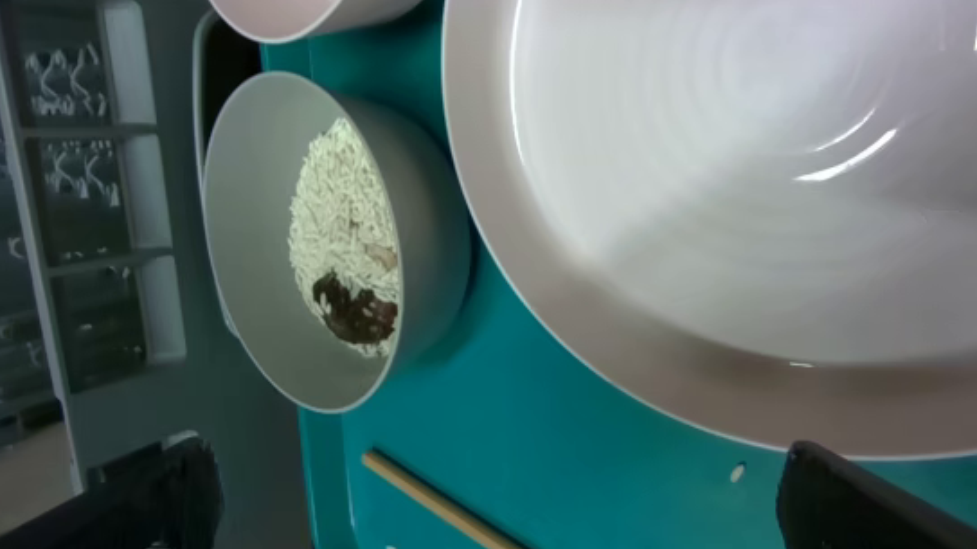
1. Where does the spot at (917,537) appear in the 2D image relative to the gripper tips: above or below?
below
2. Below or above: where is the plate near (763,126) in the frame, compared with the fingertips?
above
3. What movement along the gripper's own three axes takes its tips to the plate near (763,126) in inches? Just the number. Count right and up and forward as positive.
(2.6, 1.6, 3.0)
